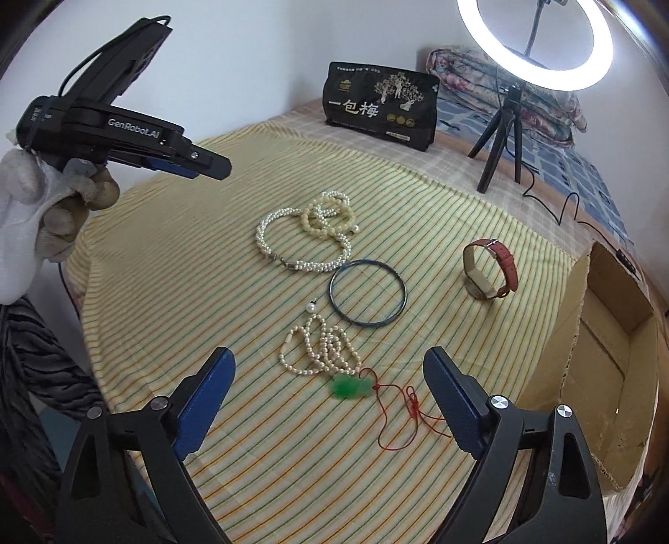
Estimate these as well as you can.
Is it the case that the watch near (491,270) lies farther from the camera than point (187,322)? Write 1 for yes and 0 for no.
1
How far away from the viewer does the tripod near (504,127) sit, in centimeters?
29.0
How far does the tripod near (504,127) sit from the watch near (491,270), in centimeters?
26.0
